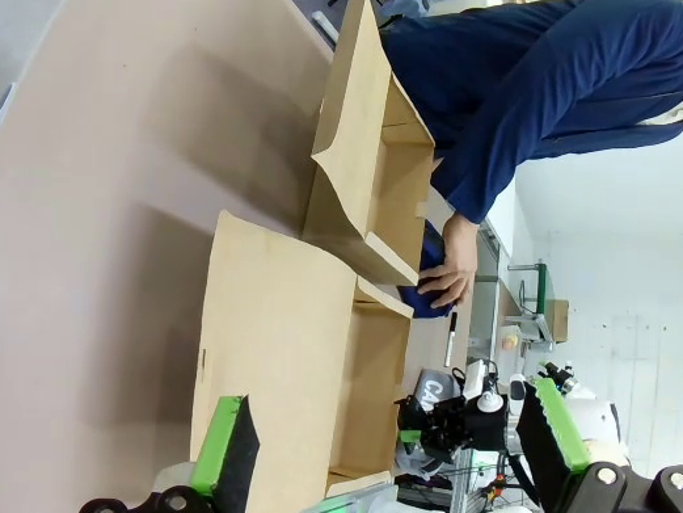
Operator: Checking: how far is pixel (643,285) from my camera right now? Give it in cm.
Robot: 313.7
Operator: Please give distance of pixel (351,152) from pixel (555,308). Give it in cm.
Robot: 249.8
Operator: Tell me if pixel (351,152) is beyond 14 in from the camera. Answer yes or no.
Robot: Yes
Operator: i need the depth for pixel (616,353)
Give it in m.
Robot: 3.081
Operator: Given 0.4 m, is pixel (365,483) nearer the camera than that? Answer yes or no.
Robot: No
